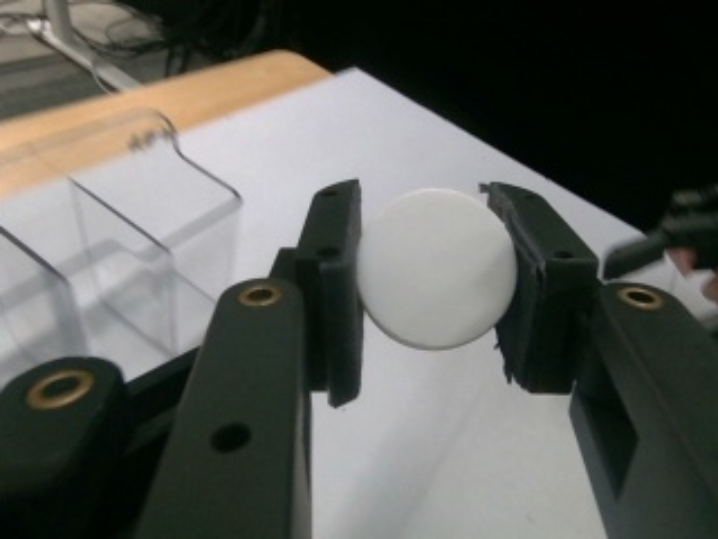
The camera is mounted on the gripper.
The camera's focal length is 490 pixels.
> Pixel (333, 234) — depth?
About 0.092 m from the camera.
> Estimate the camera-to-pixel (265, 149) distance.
Looks like 0.409 m.
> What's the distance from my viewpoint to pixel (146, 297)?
About 0.210 m.
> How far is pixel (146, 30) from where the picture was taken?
The depth is 1.853 m.
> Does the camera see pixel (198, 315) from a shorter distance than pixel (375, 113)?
yep
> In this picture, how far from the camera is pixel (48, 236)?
About 0.207 m.
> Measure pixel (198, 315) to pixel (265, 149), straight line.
It's about 0.196 m.
